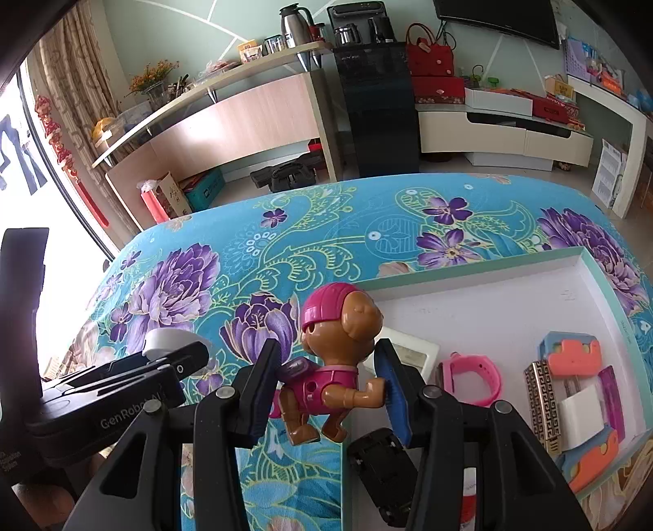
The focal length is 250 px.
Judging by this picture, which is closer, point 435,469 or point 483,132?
point 435,469

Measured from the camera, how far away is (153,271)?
0.377m

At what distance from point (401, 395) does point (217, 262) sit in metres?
0.327

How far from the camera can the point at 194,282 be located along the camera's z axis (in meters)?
0.328

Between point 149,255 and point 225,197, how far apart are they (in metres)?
1.257

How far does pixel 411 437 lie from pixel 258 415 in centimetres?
4.9

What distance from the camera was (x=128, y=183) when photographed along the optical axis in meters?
1.086

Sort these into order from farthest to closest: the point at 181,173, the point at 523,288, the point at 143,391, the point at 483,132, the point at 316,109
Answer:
the point at 181,173
the point at 483,132
the point at 316,109
the point at 523,288
the point at 143,391

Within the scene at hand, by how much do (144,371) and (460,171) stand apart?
4.874 feet

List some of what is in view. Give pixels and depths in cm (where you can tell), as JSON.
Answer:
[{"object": "shallow white box", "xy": [489, 269], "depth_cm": 20.3}, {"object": "pink watch", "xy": [476, 377], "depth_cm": 16.3}, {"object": "black toy car", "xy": [381, 469], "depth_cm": 12.2}, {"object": "patterned lighter", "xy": [541, 404]}, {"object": "white charger", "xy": [580, 416]}, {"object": "black cabinet", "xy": [379, 106], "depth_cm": 93.4}]

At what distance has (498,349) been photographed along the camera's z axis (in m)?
0.171

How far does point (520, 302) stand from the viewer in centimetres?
19.0

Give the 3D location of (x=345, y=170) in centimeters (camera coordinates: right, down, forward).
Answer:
(11.2, -63.0, 132.9)

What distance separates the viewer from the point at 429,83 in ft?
3.041

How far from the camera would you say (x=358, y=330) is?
10.0cm

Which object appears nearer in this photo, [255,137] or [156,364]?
[156,364]

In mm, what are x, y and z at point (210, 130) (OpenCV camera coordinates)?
(-697, -917, 1205)

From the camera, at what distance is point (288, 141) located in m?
1.277
